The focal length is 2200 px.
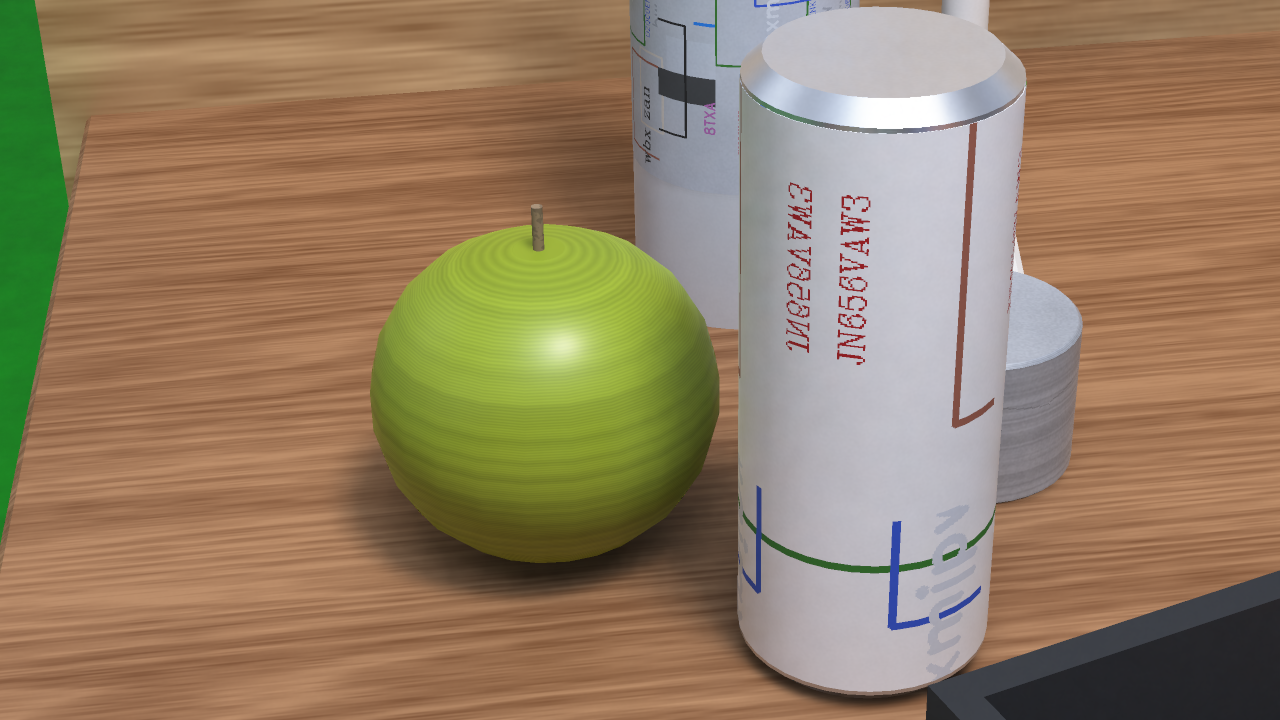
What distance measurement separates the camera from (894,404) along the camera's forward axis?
1.361 feet

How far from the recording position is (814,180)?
0.396 m

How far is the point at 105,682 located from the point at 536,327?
0.118 metres

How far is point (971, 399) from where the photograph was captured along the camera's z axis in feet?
1.383

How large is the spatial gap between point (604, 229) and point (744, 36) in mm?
111

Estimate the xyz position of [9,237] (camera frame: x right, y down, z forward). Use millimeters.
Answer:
(-761, -148, 2655)

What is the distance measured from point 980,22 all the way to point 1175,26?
0.182m

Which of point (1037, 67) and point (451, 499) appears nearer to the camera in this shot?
point (451, 499)

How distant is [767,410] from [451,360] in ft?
0.239

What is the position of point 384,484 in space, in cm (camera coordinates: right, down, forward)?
(-6.1, 3.0, 52.9)

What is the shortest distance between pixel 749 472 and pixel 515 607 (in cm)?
7.2

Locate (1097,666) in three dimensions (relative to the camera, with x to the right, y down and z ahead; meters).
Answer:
(0.072, 0.048, 0.345)

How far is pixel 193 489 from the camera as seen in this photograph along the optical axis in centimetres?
52.9

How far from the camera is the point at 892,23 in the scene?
41.9 cm

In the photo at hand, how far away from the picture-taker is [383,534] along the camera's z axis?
0.510 meters

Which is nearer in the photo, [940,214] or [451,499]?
[940,214]

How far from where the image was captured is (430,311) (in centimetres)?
47.0

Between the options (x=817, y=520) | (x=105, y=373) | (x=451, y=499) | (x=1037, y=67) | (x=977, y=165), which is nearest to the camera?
(x=977, y=165)

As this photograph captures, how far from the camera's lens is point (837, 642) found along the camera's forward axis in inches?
17.48

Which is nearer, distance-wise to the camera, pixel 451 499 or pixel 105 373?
pixel 451 499

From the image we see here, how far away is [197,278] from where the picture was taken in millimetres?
623

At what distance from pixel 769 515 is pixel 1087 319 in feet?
0.606

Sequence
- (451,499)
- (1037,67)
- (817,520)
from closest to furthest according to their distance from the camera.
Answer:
1. (817,520)
2. (451,499)
3. (1037,67)
